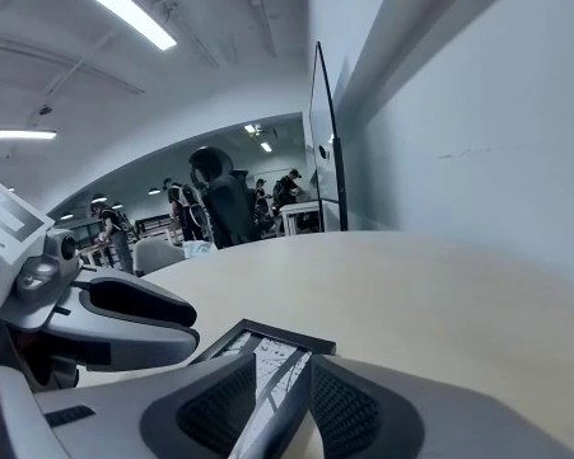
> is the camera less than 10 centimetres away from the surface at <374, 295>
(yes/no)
No.
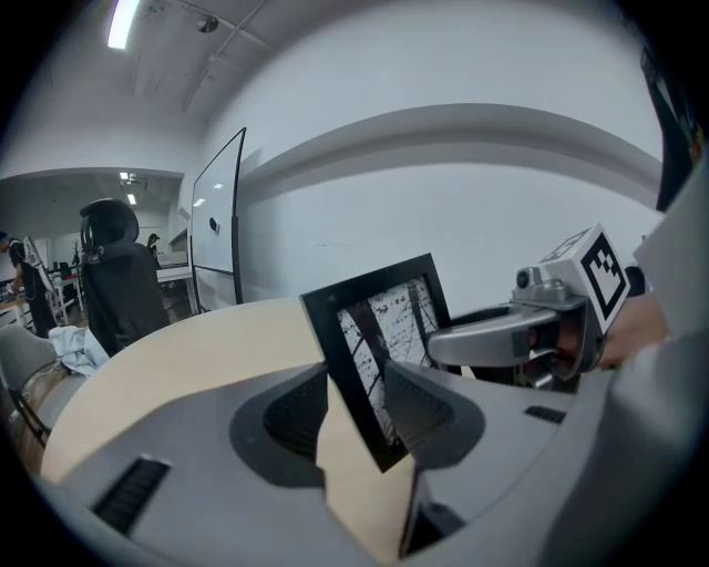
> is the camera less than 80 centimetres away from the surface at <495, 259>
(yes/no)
Yes.
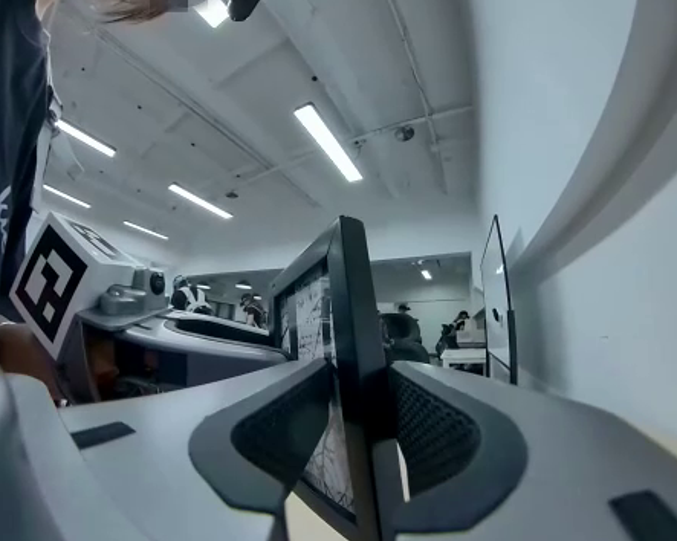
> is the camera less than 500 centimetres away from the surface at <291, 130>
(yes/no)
Yes.
